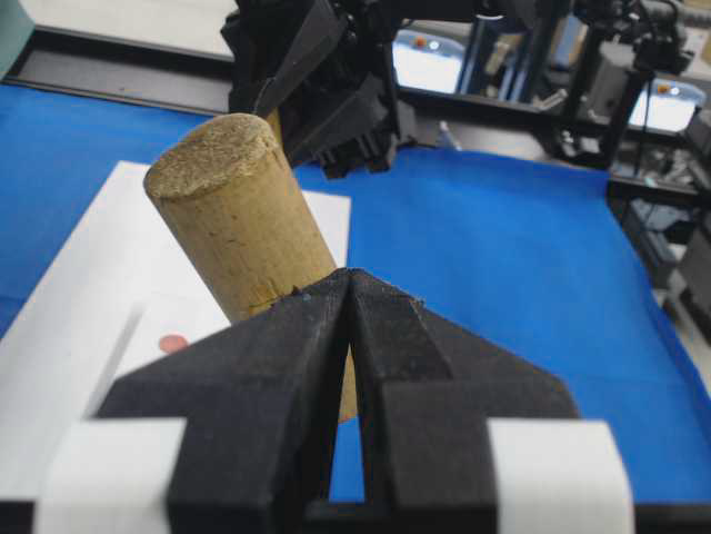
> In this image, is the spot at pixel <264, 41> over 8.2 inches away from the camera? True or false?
true
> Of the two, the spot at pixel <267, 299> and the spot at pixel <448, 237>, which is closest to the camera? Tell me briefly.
The spot at pixel <267, 299> is nearer.
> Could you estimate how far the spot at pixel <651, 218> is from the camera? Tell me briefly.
76.9 inches from the camera.
